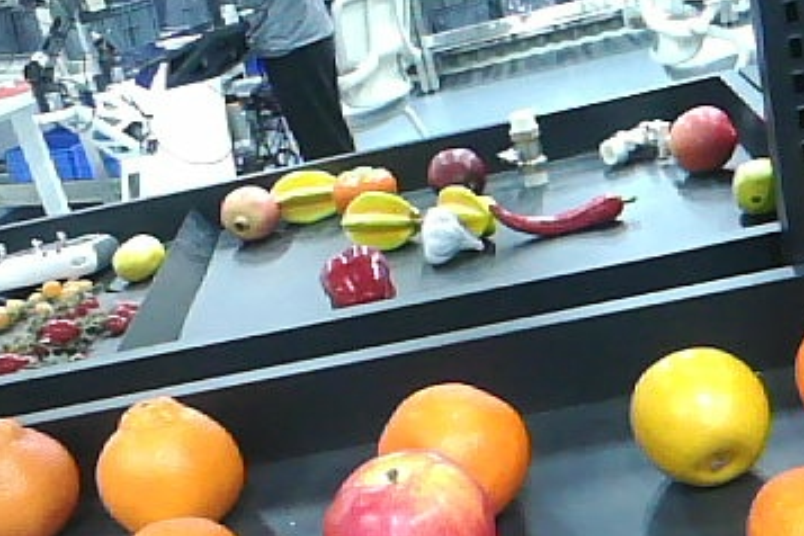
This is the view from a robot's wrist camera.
1. will need to grip the lemon at column 699, row 404, how wide is it
[centimeters]
8.3 cm
2. Where along the depth axis is the pale round fruit at column 138, row 257, counting from the camera, in centimeters?
144.5 cm
